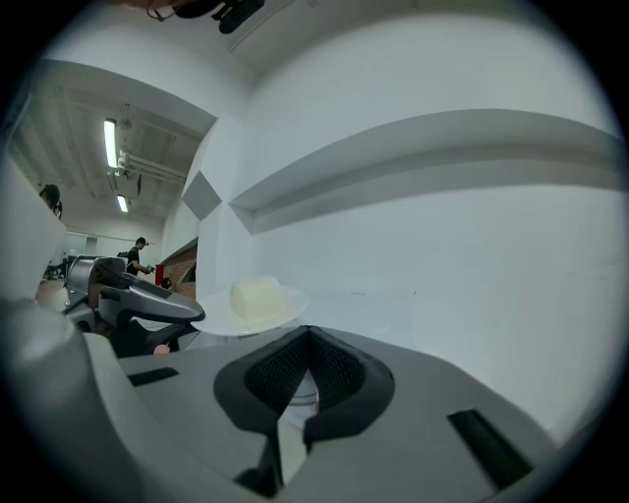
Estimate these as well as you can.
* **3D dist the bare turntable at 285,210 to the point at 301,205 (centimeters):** no bare turntable in view
